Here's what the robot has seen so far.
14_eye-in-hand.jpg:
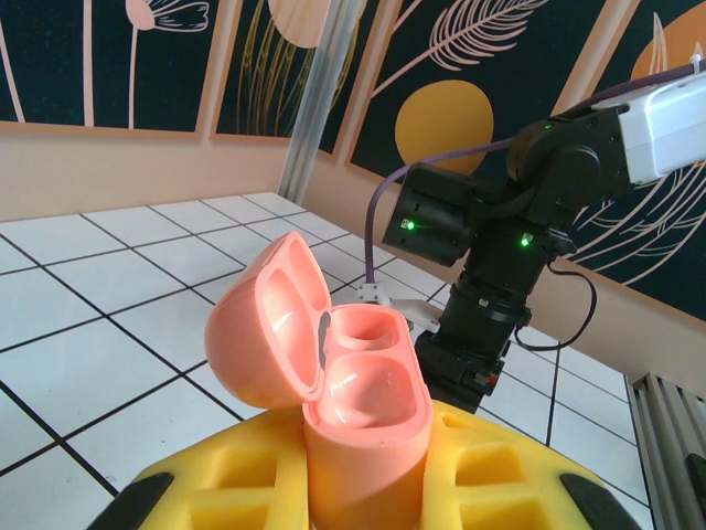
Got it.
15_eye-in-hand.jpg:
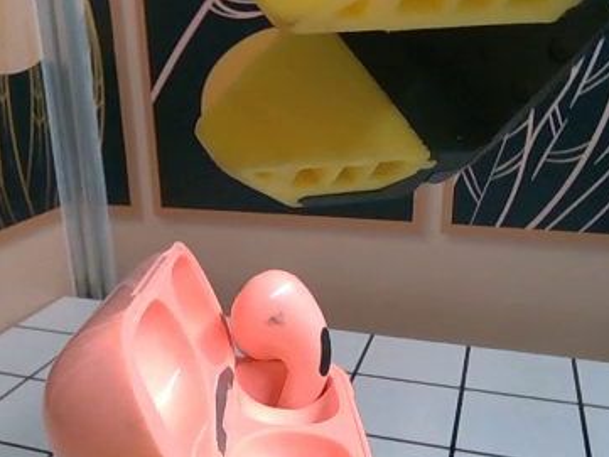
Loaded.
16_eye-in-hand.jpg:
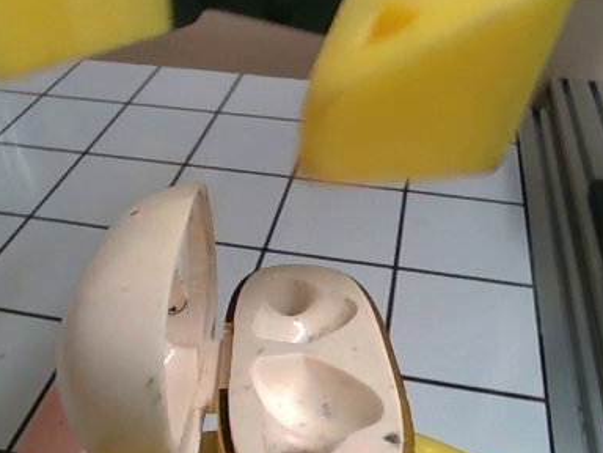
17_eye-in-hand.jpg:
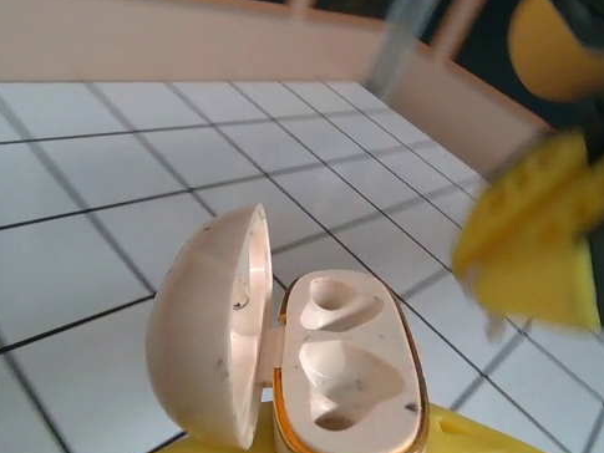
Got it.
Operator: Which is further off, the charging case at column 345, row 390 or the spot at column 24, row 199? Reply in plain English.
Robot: The spot at column 24, row 199 is farther.
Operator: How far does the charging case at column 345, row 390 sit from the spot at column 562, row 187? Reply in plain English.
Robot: About 13.9 centimeters.
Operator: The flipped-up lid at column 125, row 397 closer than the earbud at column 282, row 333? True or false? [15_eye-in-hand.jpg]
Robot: True.
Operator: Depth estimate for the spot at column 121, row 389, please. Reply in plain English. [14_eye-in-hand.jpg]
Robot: It's about 33.0 centimeters away.
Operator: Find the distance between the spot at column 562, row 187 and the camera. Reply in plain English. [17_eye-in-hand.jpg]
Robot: Its depth is about 17.4 centimeters.
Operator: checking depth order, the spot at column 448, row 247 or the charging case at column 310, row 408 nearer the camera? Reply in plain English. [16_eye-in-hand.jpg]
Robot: The charging case at column 310, row 408 sits closer.
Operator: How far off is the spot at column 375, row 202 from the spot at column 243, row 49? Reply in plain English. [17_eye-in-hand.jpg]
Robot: 28.5 centimeters or so.
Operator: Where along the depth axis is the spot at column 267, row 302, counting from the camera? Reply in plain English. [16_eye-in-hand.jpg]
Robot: Approximately 9.0 centimeters.
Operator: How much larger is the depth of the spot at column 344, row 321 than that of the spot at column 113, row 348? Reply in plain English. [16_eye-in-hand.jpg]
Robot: Approximately 2.7 centimeters.
